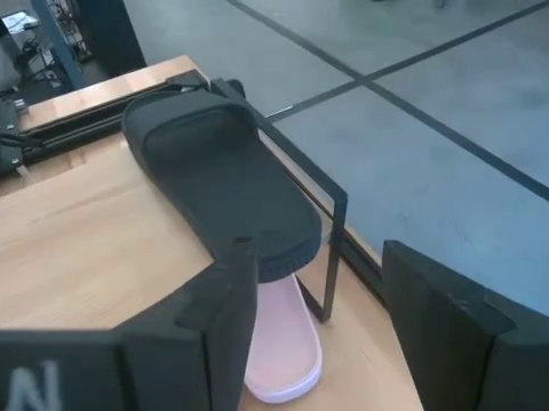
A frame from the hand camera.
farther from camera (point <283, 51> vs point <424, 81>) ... point <283, 51>
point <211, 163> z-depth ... 0.3 metres
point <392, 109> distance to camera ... 2.0 metres
